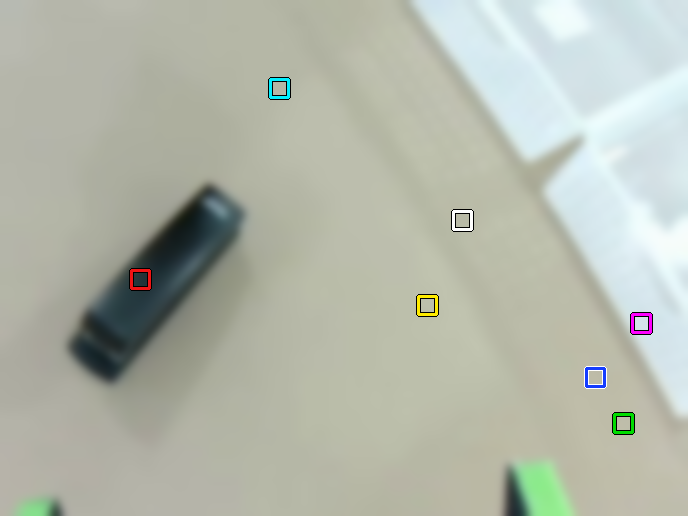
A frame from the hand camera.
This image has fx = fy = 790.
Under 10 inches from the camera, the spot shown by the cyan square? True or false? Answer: false
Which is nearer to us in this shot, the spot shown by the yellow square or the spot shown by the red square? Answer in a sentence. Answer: Comparing the spot shown by the yellow square with the spot shown by the red square, the nearer to the camera is the spot shown by the red square.
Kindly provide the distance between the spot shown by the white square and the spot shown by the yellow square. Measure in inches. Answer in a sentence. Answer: Between the spot shown by the white square and the spot shown by the yellow square, the distance is 2.7 inches.
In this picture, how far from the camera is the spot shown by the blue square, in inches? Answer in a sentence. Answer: From where the picture was taken, the spot shown by the blue square is about 20.5 inches away.
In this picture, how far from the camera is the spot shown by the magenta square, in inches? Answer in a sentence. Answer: The distance from the camera to the spot shown by the magenta square is 20.7 inches.
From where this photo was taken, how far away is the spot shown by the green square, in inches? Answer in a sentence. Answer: The range from the camera to the spot shown by the green square is 20.3 inches.
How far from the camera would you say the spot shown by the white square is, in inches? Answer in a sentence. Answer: Judging by eye, the spot shown by the white square is 20.8 inches from the camera.
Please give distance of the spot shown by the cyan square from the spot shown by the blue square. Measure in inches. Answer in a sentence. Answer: Taking depth into account, the spot shown by the cyan square and the spot shown by the blue square are 11.4 inches apart.
